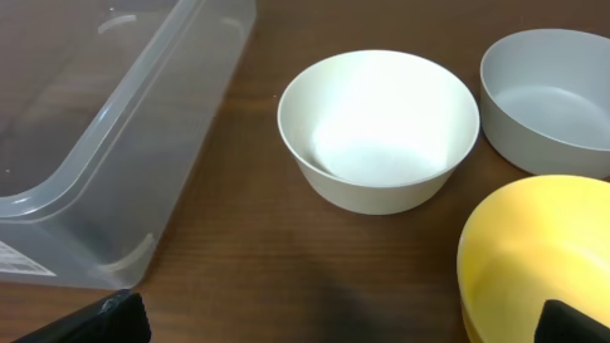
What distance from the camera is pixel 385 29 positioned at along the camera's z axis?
1.254 feet

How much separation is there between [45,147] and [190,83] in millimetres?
139

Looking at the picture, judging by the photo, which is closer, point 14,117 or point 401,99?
point 401,99

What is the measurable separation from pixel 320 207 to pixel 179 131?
0.099 metres

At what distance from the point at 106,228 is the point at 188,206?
0.081 metres

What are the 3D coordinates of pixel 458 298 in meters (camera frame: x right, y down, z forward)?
(0.083, 0.069, 0.213)

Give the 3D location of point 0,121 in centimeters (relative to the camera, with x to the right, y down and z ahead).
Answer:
(-23.2, -3.8, 32.9)

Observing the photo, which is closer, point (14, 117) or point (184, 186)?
point (184, 186)

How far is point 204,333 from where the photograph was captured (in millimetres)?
218

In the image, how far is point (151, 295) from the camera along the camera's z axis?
235 mm

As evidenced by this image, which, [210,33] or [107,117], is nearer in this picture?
[107,117]

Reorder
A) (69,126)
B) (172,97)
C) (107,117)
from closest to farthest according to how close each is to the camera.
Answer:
1. (107,117)
2. (172,97)
3. (69,126)

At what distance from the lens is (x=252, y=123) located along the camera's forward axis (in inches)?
12.48

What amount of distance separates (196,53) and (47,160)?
144 millimetres

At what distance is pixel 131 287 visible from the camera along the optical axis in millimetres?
237

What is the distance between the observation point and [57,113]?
343mm

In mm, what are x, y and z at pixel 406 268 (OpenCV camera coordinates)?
(58, 55, 228)

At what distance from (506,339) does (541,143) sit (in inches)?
4.48

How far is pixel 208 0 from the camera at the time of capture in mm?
262

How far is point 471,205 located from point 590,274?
7.4cm

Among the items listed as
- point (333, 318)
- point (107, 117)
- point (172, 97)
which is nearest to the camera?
point (107, 117)

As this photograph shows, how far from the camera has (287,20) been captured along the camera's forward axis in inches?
16.02

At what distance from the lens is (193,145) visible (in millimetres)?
290
